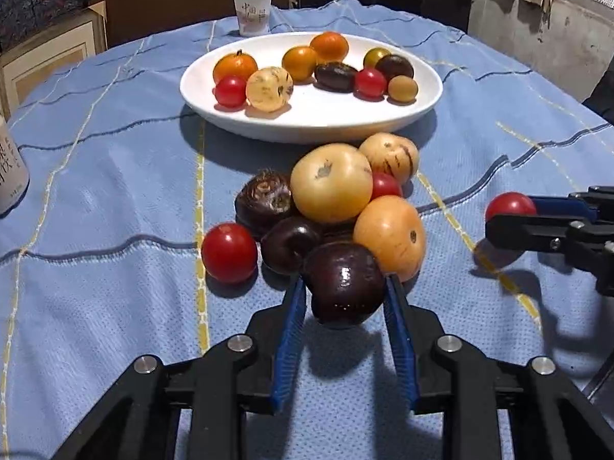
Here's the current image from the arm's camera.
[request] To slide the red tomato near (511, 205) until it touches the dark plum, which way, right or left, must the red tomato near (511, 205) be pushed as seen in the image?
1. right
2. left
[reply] 2
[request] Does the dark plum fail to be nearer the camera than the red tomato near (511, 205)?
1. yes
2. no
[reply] 2
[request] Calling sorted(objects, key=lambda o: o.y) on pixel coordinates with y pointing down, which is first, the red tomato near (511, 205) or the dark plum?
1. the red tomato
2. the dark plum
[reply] 1
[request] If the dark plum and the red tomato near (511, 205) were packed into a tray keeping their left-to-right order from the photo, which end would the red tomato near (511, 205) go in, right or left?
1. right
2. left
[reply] 1
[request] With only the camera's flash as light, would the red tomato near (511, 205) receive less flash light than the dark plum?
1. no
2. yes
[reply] 2
